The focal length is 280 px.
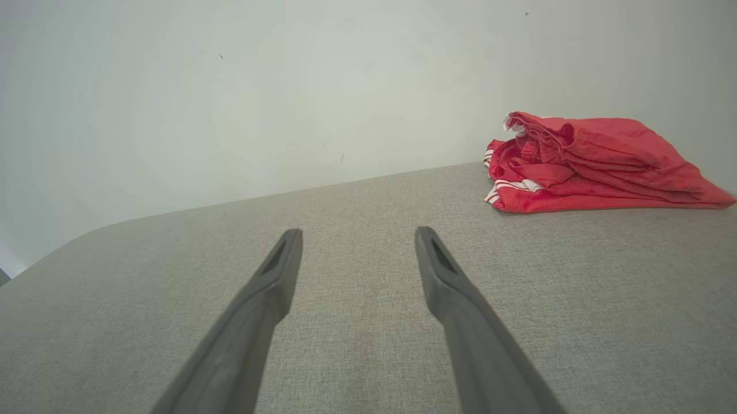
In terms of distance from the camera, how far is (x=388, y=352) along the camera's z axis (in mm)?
190

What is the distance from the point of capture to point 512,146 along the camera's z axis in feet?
1.280

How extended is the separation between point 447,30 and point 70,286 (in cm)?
67.5

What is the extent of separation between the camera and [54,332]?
247 mm

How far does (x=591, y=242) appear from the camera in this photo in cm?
24.5

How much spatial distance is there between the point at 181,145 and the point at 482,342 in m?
0.763

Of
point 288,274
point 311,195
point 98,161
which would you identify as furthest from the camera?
point 98,161

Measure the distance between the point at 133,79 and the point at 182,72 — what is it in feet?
0.381

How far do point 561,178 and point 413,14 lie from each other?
1.354ft

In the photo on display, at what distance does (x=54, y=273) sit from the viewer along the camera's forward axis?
33.6 cm

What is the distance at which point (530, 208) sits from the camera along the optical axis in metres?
0.291

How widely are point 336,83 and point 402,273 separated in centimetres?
46.7

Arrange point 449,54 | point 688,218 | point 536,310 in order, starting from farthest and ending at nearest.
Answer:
point 449,54 → point 688,218 → point 536,310

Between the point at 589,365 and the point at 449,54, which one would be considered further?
the point at 449,54

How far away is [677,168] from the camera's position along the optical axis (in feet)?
0.833

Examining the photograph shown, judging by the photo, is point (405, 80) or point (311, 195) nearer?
point (311, 195)

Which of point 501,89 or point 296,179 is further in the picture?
point 296,179

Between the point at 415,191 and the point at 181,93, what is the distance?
55.0 cm

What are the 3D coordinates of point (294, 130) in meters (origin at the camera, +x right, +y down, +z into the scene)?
(-0.163, -0.214, 0.615)

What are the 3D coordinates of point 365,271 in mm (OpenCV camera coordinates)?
(-3, 39, 259)

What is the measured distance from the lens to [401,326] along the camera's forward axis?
0.205m

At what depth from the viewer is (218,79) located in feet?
1.871

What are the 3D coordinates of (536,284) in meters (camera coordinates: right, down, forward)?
(0.128, 0.043, 0.216)
